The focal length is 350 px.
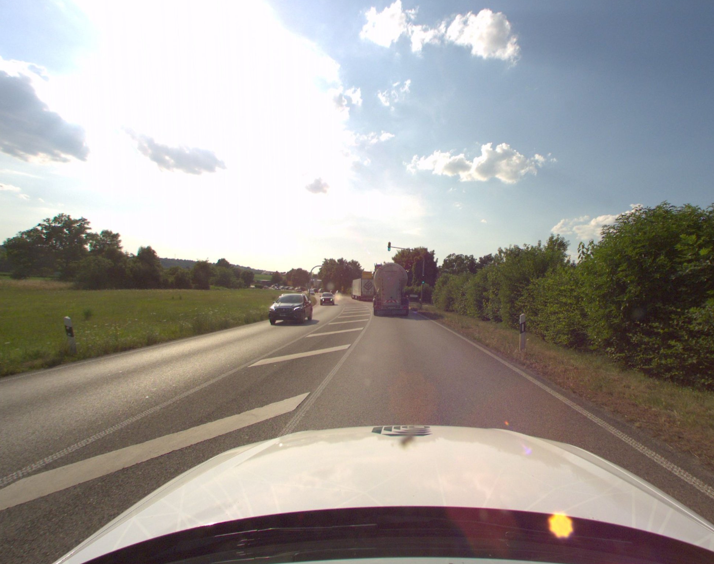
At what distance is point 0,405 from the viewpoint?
213 inches

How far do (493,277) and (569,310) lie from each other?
8.90m

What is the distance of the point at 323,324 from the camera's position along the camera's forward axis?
18.3 metres

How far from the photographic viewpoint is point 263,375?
6.96m

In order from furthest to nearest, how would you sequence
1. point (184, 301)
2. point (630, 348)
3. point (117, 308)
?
point (184, 301) > point (117, 308) > point (630, 348)

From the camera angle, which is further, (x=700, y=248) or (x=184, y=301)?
(x=184, y=301)

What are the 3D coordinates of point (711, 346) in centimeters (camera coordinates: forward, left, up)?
(507, -571, -102)

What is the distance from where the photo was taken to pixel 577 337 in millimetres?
9332

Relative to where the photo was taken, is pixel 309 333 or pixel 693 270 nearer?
pixel 693 270

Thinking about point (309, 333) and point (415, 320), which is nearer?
point (309, 333)

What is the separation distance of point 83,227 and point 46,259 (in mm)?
9038

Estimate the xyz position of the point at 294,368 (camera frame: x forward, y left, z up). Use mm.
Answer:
(7619, 1268, -1795)

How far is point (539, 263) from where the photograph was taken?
14430 mm

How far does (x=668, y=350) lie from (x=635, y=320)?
1.69m

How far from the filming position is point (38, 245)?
8122cm

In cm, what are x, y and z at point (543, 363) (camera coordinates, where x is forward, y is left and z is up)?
(685, -386, -166)

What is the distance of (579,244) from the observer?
9.61 meters

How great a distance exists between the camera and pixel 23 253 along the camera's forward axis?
80.0 meters

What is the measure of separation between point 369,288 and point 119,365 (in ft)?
179

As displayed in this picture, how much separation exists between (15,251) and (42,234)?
5873 millimetres

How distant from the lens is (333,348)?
10.2m

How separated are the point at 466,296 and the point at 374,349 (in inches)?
559

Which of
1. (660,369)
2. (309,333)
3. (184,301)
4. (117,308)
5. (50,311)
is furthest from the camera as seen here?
(184,301)
